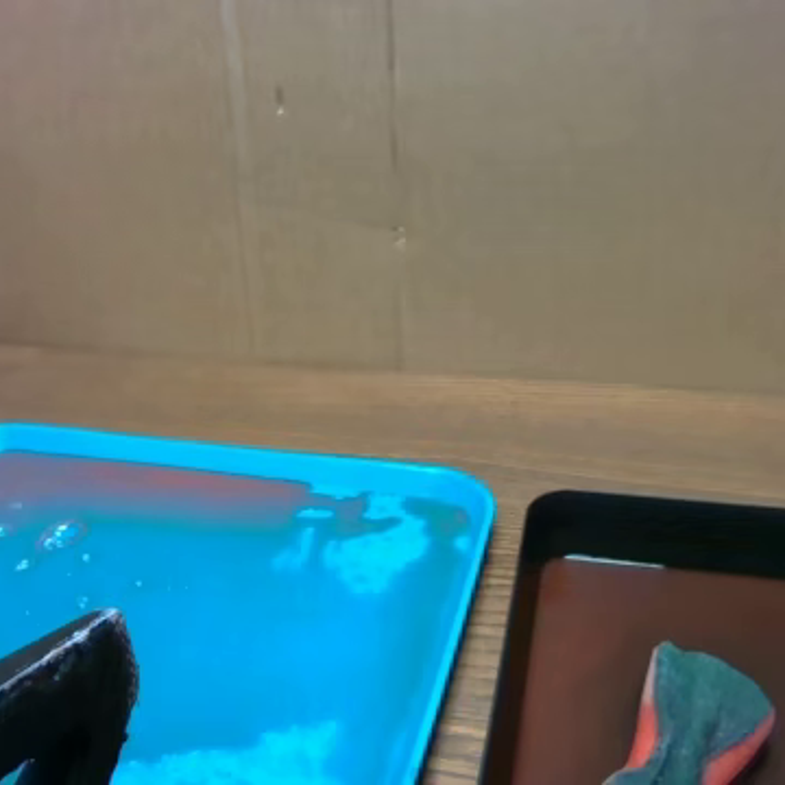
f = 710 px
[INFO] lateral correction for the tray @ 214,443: left
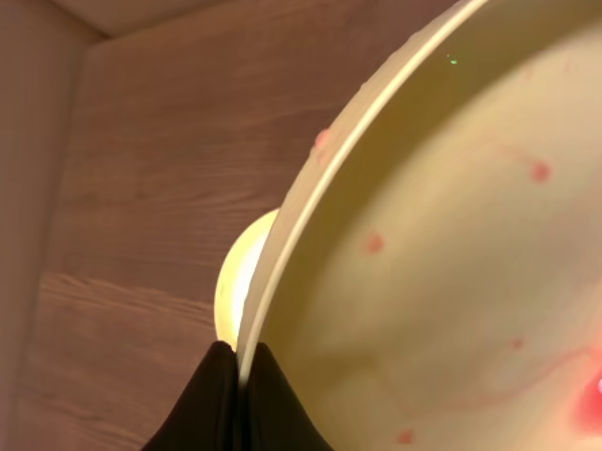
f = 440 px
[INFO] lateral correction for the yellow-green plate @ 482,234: right
